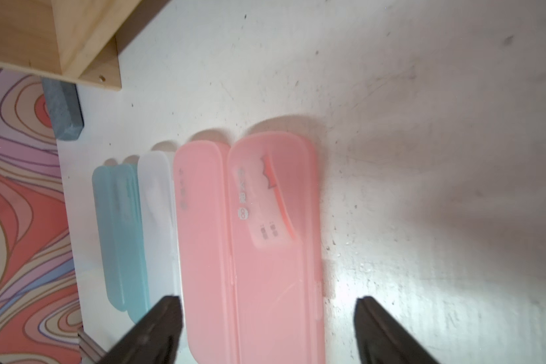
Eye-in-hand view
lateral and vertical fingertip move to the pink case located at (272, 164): 0.001 m to the left; 0.026 m up
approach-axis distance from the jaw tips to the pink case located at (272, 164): 0.089 m
